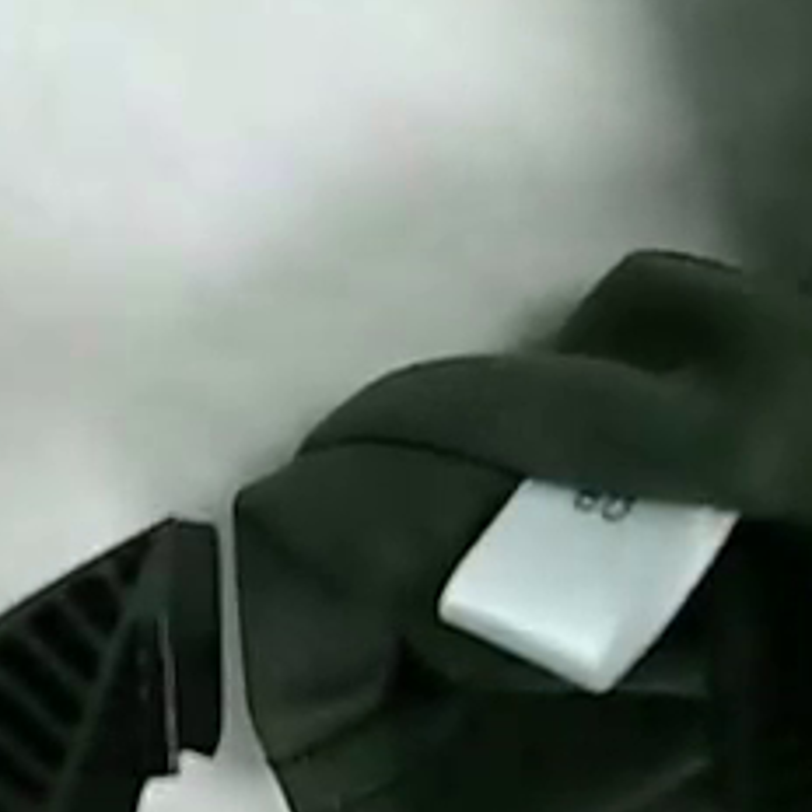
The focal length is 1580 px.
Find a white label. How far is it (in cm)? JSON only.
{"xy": [582, 572], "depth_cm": 11.6}
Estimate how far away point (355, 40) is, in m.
0.14
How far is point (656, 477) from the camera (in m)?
0.12
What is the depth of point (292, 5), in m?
0.14
